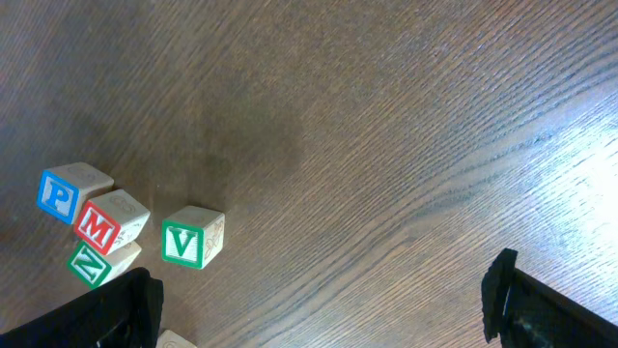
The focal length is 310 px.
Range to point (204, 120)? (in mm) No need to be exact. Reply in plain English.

I'd estimate 212 mm.

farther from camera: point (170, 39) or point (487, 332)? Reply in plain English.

Point (170, 39) is more distant.

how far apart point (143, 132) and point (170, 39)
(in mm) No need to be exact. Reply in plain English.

Around 68 mm.

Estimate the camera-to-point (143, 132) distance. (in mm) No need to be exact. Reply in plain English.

I'd say 223 mm.

